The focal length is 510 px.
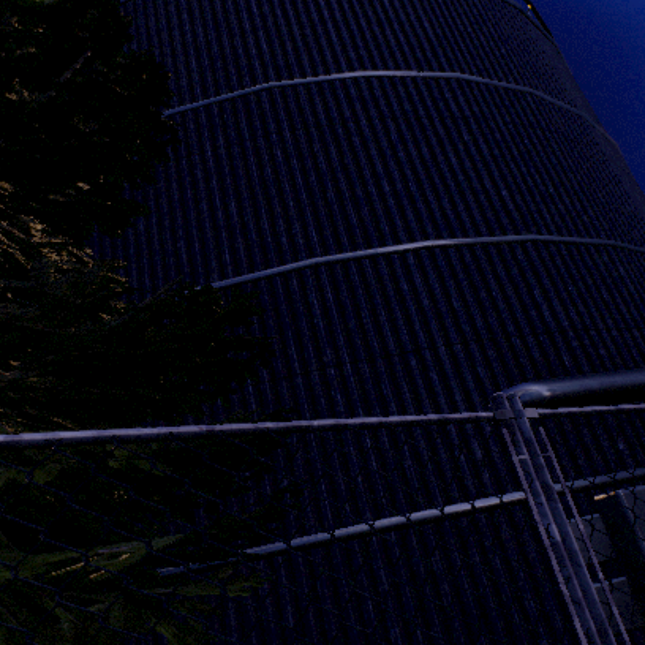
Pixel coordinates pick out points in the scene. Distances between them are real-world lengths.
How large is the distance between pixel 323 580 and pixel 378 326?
276 cm

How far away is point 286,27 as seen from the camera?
324 inches

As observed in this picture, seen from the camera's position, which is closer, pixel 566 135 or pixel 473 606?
pixel 473 606

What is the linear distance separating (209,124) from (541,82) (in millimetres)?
5955

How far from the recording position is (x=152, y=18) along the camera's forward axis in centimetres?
857

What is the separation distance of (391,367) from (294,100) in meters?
4.27

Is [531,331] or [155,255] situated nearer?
[531,331]

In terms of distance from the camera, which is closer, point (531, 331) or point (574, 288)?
point (531, 331)

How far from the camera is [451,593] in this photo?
15.0 feet

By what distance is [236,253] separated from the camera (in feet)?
20.9

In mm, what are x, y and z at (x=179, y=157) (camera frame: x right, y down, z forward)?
(-2023, -2284, 7158)

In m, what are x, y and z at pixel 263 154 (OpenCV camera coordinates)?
(-0.83, -2.26, 7.04)

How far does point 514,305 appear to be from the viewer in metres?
6.25

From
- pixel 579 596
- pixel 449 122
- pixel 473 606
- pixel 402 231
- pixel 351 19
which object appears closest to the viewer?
pixel 579 596

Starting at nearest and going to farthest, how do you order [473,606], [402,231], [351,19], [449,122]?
[473,606], [402,231], [449,122], [351,19]

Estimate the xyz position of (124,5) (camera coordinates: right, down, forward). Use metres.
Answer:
(-3.44, -5.40, 8.93)

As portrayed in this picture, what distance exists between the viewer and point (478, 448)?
17.2ft

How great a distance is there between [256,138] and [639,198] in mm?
6896

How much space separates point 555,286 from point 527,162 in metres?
2.25

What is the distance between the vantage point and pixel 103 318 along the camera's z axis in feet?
10.8

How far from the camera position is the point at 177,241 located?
21.5 feet

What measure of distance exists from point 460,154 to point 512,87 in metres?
2.25

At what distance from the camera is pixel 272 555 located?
15.6ft
